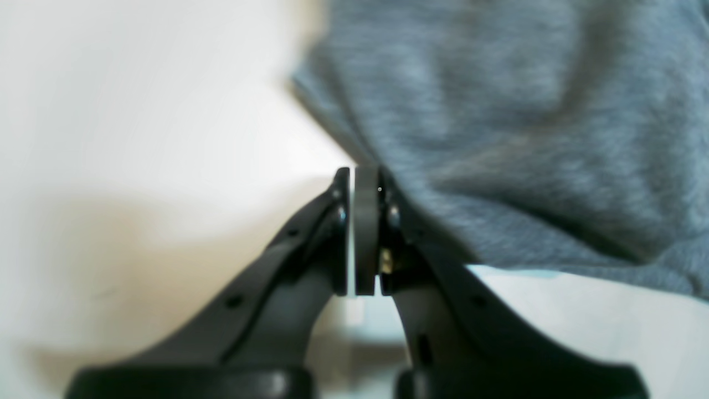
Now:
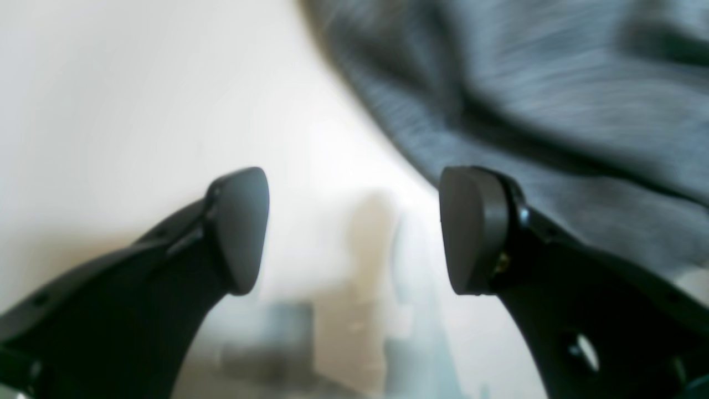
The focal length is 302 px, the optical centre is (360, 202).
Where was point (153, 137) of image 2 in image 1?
[44, 272]
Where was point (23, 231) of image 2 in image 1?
out of view
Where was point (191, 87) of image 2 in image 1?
[84, 210]
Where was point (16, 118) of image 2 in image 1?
out of view
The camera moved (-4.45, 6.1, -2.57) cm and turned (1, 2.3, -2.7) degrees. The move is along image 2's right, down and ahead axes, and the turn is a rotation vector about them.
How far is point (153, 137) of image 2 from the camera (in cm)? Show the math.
Same point in image 1: (44, 272)
Lens distortion: too large to triangulate
Estimated depth ≈ 15.4 cm
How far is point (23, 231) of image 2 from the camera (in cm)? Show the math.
Same point in image 1: out of view, so can't triangulate
Estimated depth ≈ 13.9 cm
